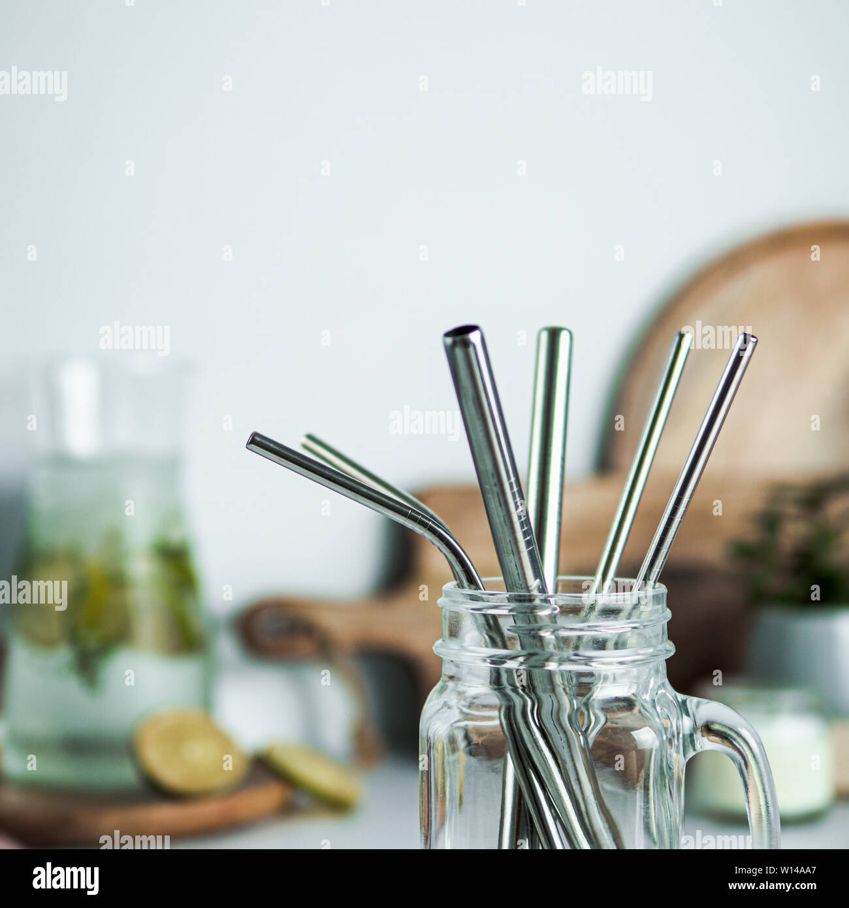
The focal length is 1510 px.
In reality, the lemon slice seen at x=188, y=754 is 0.061 m wide.
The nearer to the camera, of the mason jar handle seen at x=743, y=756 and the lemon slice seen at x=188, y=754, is the mason jar handle.
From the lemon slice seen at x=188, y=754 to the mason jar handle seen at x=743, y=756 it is 0.412 m.
